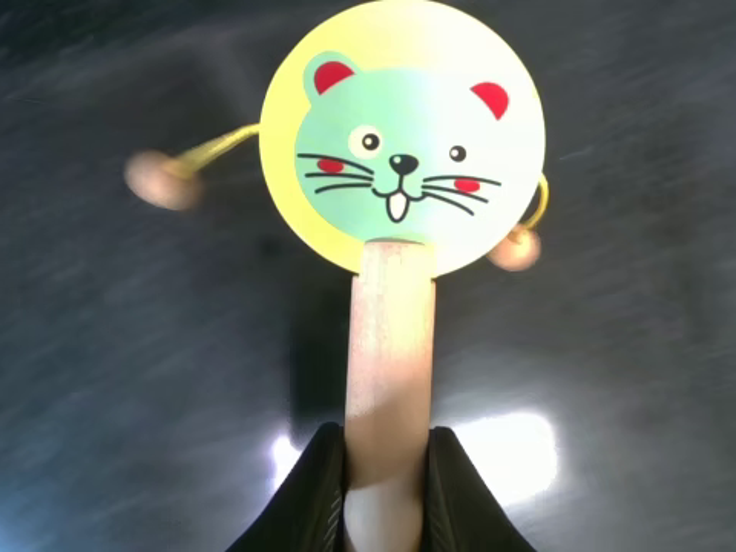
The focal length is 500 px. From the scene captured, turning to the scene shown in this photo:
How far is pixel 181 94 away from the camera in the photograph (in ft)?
0.62

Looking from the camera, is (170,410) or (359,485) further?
(170,410)

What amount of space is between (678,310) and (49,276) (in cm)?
23.4

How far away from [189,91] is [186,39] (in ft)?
0.07

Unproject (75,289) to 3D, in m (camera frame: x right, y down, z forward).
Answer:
(-0.104, 0.005, 0.183)

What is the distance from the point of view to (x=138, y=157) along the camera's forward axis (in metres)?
0.19

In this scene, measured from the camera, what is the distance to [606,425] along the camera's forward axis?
18.3 centimetres

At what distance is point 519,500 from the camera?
18.0cm

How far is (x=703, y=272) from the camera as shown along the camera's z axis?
0.622 ft

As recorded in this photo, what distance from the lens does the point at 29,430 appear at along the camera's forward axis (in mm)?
178

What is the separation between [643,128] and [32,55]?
0.765 ft

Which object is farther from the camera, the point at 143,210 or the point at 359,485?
the point at 143,210

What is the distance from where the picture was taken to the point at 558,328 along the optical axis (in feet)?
0.61

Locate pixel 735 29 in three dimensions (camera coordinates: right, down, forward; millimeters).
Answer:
(149, -100, 198)

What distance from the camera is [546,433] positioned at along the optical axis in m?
0.18

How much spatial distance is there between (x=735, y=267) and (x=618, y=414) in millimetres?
75

